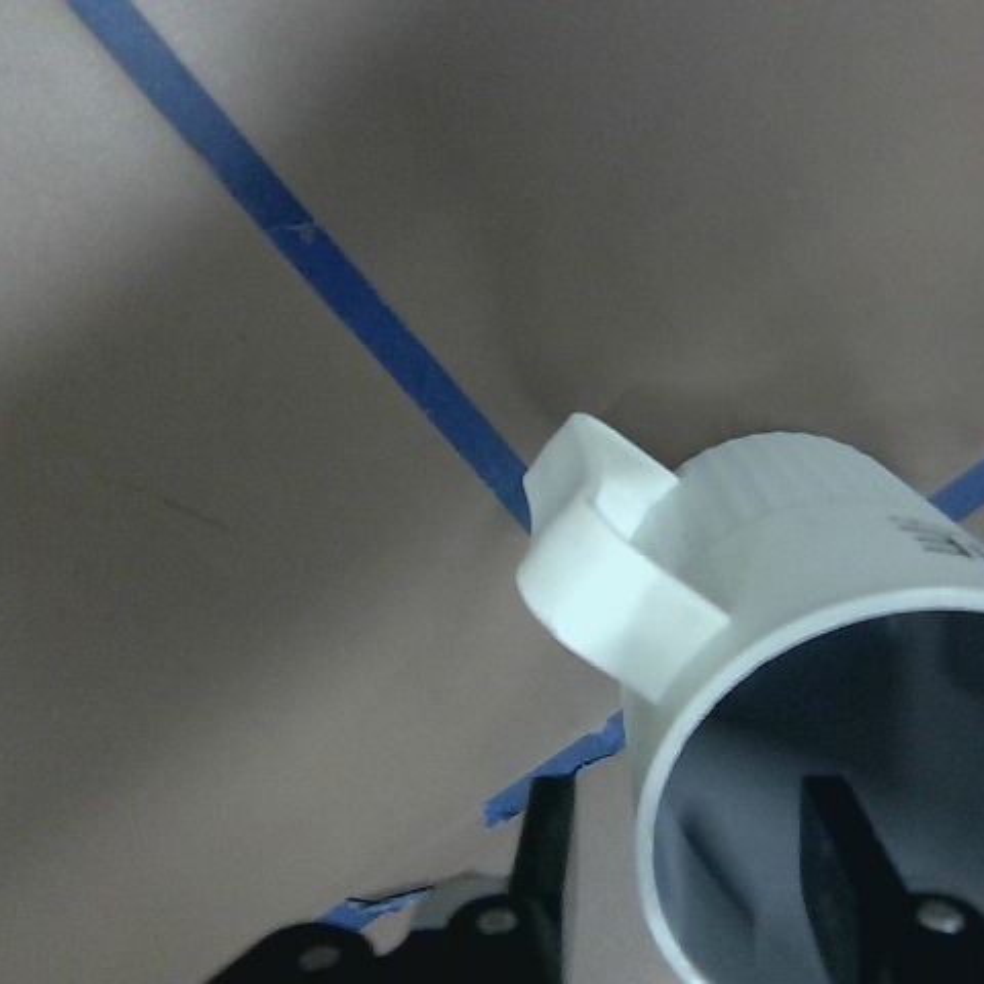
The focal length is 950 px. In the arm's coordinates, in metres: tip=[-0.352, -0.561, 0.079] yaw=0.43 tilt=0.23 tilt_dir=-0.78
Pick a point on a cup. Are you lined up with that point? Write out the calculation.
Cup: pixel (792, 616)
Where the gripper would land: (685, 835)
Error right in the picture ≈ 0.012 m
Error up in the picture ≈ 0.047 m
Picture right, in the arm's axes = (cos(yaw), sin(yaw)) = (cos(0.43), sin(0.43)) = (0.909, 0.417)
Picture up, in the arm's axes = (-sin(yaw), cos(yaw)) = (-0.417, 0.909)
Move = error right × picture right + error up × picture up = 0.012 × (0.909, 0.417) + 0.047 × (-0.417, 0.909) = (-0.009, 0.048) m
Goal = tip + move = (-0.352, -0.561) + (-0.009, 0.048) = (-0.361, -0.513) m
Distance to move = √((-0.009)² + 0.048²) = 0.049 m
Lined up (within 0.02 m)? 0.049 ≥ 0.02, so no
